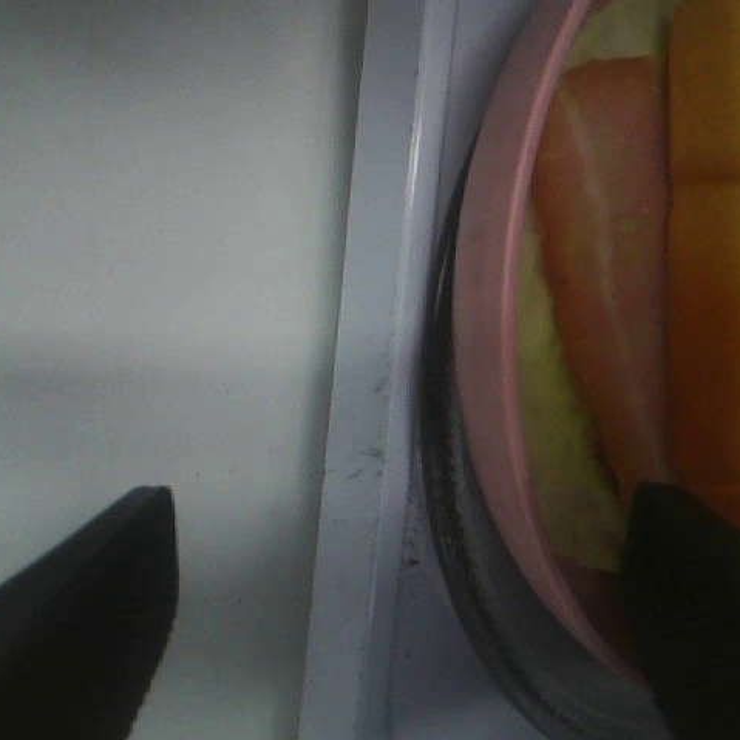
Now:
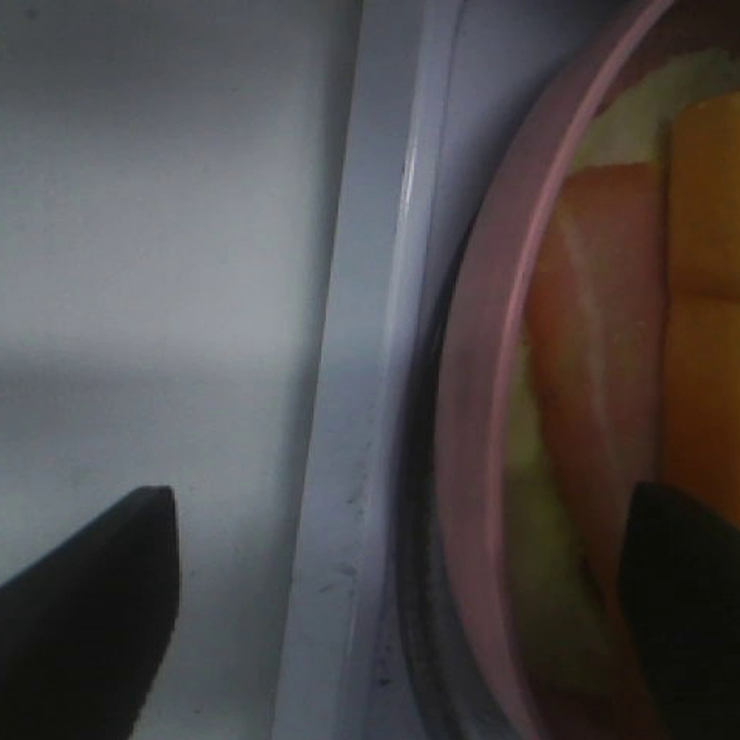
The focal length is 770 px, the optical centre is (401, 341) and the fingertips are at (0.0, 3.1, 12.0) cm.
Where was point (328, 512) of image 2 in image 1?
[355, 403]
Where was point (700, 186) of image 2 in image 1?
[697, 73]
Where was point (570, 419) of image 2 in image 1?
[581, 304]
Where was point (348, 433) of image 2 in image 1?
[371, 325]
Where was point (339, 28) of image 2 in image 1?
out of view
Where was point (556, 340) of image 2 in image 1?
[566, 227]
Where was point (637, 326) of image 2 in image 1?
[642, 213]
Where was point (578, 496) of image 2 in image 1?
[590, 381]
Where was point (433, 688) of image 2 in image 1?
[459, 561]
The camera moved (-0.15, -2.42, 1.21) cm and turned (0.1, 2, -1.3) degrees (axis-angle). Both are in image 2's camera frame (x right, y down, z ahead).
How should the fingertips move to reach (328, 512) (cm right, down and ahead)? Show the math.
Match in image 1: (355, 403)
Lens distortion: small
Corrected for the turn = (355, 403) rotated by (-0.1, -2, 1.3) degrees = (327, 403)
Parallax in y = 403 - 512 = -109 px
Pixels from centre = 403 - 341 = 62 px
Depth = (focal length · move down - pixels from centre · move ahead) / parallax = (770 · (-2.42) - 62 · 1.21) / (-109) = (-1863.4 - 75.02) / (-109) = -1938.42 / (-109) = 17.8 cm
Right of the camera = (x - centre x) · depth / focal length = (328 - 401) · 17.8 / 770 = -1.7 cm
Down from the camera = (y - centre y) · depth / focal length = (512 - 341) · 17.8 / 770 = 4.0 cm
From the fingertips = (right, down, depth) - fingertips = (-1.7, 4.0, 17.8) - (0.0, 3.1, 12.0) = (-1.7, 0.9, 5.8) cm
Between the fingers? no
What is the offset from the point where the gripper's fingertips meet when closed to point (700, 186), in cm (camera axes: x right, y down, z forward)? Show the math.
Match in image 1: (697, 73)
Lens distortion: small
Corrected for the turn = (697, 73) rotated by (-0.1, -2, 1.3) degrees = (672, 84)
Parallax in y = 84 - 186 = -102 px
Pixels from centre = 84 - 341 = -257 px
Depth = (focal length · move down - pixels from centre · move ahead) / parallax = (770 · (-2.42) - (-257) · 1.21) / (-102) = (-1863.4 - (-310.97)) / (-102) = -1552.43 / (-102) = 15.2 cm
Right of the camera = (x - centre x) · depth / focal length = (700 - 401) · 15.2 / 770 = 5.9 cm
Down from the camera = (y - centre y) · depth / focal length = (186 - 341) · 15.2 / 770 = -3.1 cm
From the fingertips = (right, down, depth) - fingertips = (5.9, -3.1, 15.2) - (0.0, 3.1, 12.0) = (5.9, -6.2, 3.2) cm
Between the fingers? no
